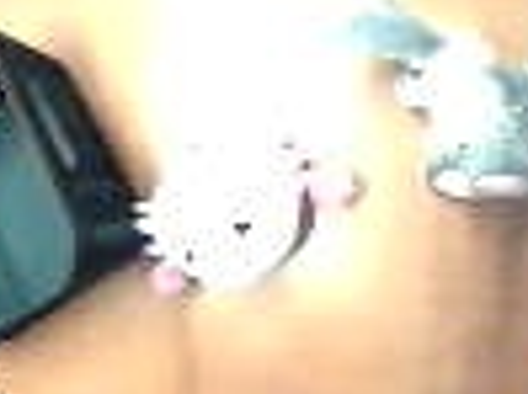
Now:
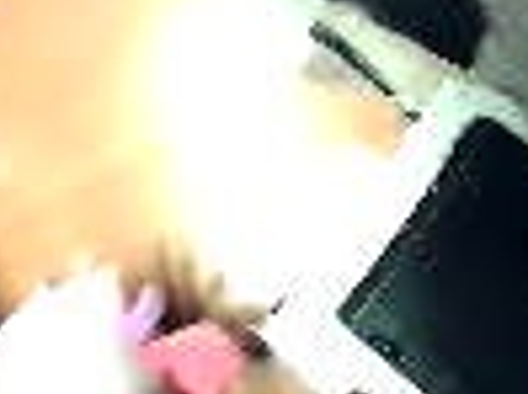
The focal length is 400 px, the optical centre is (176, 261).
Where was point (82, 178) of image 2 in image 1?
[229, 65]
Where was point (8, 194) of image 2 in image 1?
[155, 68]
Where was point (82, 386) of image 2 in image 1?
[260, 186]
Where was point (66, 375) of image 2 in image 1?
[251, 178]
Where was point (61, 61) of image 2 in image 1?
out of view
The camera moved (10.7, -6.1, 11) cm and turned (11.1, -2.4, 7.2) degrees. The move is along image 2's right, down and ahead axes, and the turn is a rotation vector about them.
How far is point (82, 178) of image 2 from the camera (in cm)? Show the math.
Same point in image 1: (229, 65)
Lens distortion: too large to triangulate
Depth ≈ 26.0 cm
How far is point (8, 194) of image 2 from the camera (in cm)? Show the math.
Same point in image 1: (155, 68)
Lens distortion: too large to triangulate
Depth ≈ 29.6 cm
